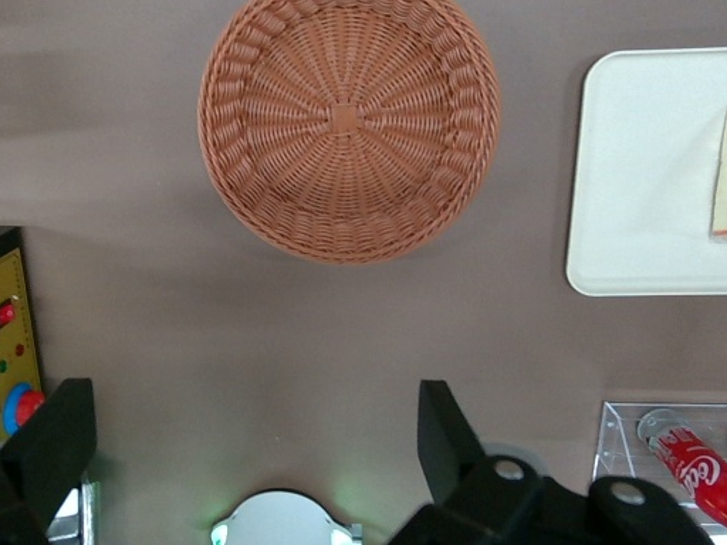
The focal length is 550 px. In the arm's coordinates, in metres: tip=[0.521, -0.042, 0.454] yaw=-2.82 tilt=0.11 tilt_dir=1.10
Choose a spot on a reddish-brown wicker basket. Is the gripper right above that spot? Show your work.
Reddish-brown wicker basket: pixel (348, 107)
Going straight down, the gripper lands at: (319, 162)
Gap right in the picture: about 0.031 m
Gap up in the picture: about 0.058 m
Picture right, in the arm's axes = (cos(yaw), sin(yaw)) = (cos(-2.82), sin(-2.82)) = (-0.949, -0.316)
Picture up, in the arm's axes = (-sin(yaw), cos(yaw)) = (0.316, -0.949)
Move = gap right * picture right + gap up * picture up = 0.031 * (-0.949, -0.316) + 0.058 * (0.316, -0.949) = (-0.011, -0.065) m
Target = tip + move = (0.521, -0.042) + (-0.011, -0.065) = (0.510, -0.107) m
Length of the move = sqrt((-0.011)^2 + (-0.065)^2) = 0.066 m
Lined up (within 0.02 m)? 0.066 >= 0.02, so no
